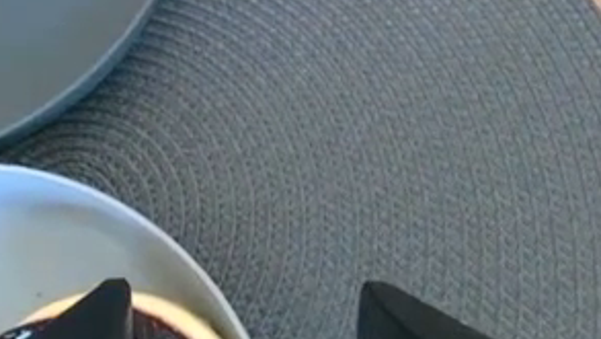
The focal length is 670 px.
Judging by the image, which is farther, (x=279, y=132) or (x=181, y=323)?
(x=279, y=132)

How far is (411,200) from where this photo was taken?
21.5cm

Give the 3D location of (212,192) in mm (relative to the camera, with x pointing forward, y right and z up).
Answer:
(214, -29, -7)

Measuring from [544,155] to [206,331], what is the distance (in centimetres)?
12.1

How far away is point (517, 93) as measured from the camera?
0.753 ft

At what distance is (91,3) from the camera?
23.3cm

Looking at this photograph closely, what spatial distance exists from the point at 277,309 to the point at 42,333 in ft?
0.417

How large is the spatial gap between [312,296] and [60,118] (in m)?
0.105

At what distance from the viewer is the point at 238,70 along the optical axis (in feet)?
0.754

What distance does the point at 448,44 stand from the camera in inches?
9.28

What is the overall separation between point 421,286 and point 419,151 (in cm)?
4.4

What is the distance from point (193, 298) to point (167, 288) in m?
0.010

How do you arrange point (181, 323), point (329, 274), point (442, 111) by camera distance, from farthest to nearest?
point (442, 111)
point (329, 274)
point (181, 323)

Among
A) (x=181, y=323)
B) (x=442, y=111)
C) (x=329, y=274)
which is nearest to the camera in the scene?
(x=181, y=323)

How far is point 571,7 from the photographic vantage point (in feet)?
0.795

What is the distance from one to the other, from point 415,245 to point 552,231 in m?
0.041

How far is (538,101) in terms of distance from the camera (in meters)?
0.229

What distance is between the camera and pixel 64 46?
0.226 metres

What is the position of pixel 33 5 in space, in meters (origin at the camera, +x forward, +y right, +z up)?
(0.234, -0.097, 0.060)

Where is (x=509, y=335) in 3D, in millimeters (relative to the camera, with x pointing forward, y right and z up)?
(200, 59, -48)

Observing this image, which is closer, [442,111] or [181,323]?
[181,323]

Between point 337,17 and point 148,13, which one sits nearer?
point 148,13

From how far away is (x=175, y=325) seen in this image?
0.546 ft
